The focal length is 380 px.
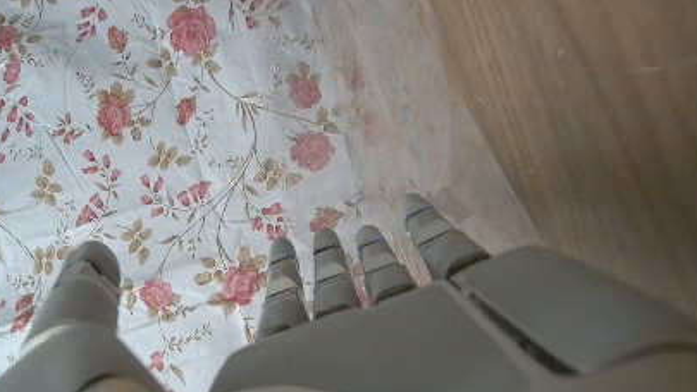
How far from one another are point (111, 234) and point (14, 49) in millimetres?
351

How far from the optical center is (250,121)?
593 mm

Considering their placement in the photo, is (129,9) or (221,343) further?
(129,9)

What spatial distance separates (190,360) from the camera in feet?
1.679

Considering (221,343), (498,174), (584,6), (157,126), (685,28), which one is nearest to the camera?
(685,28)

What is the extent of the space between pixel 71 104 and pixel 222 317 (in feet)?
1.357

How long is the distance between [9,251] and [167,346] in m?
0.311

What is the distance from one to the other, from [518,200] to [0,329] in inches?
28.01

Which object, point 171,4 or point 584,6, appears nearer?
point 584,6

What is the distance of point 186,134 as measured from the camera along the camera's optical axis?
590 mm

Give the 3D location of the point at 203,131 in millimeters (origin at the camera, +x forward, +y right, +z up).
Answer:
(591, -236, 96)

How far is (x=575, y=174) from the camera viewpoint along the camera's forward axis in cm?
14.6

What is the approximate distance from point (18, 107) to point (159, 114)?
247mm

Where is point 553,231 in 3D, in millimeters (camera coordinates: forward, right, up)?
(165, 75, -13)

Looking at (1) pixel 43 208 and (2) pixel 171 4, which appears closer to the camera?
(1) pixel 43 208

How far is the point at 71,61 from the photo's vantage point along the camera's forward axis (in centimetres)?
58.1

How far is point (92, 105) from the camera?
572 mm

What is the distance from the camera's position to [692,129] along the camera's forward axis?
0.350 ft

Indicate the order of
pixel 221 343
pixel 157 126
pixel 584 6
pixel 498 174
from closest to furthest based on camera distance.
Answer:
pixel 584 6 → pixel 498 174 → pixel 221 343 → pixel 157 126

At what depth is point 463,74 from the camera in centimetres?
20.4

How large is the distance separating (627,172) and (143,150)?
0.613m

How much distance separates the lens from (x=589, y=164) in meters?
0.140

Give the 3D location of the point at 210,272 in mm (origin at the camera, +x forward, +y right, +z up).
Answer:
(536, -206, -105)
